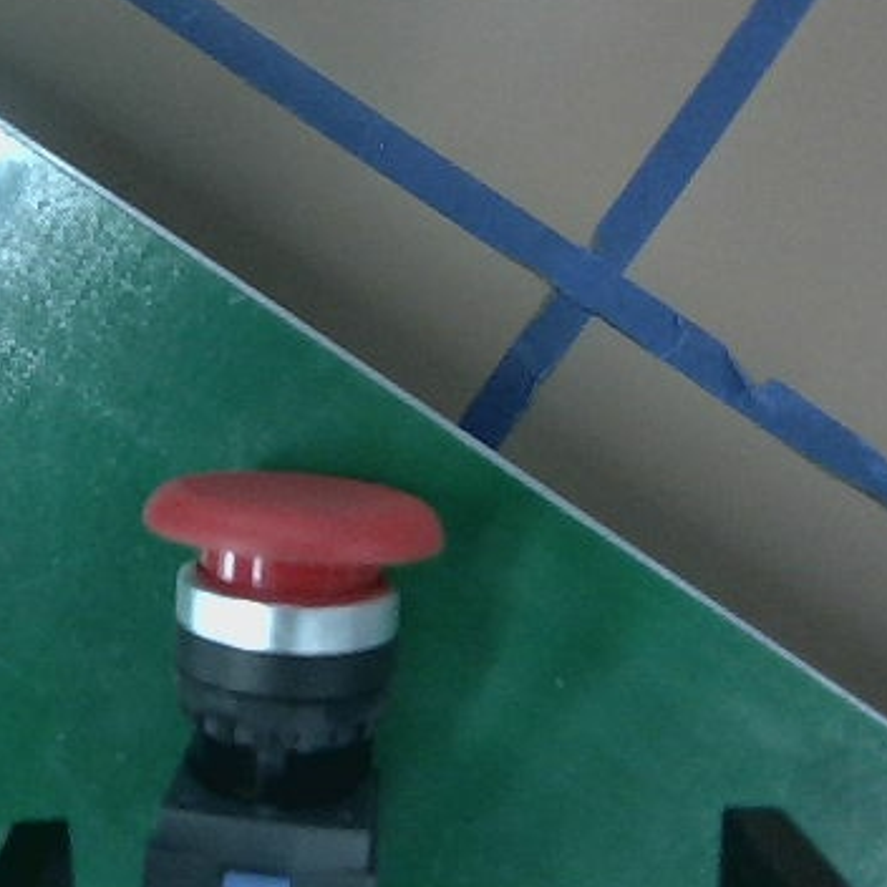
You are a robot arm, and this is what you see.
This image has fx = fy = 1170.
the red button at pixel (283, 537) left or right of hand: Left
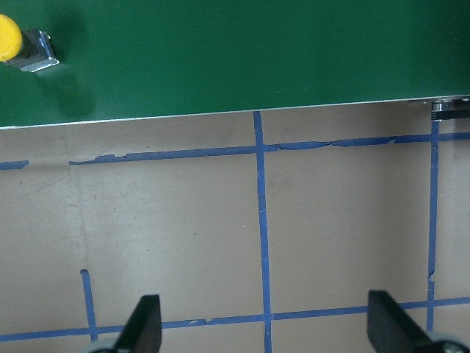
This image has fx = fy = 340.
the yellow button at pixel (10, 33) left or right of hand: Left
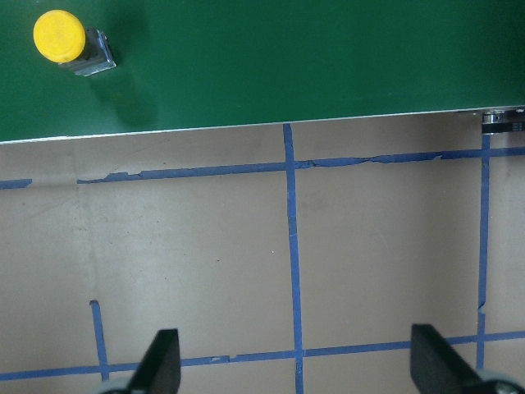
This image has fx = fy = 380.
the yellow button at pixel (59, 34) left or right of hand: Left
